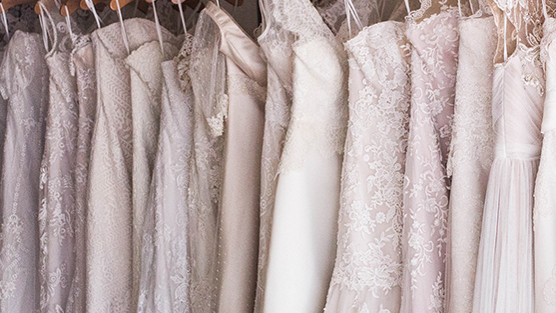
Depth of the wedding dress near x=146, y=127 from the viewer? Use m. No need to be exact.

Approx. 3.7 m

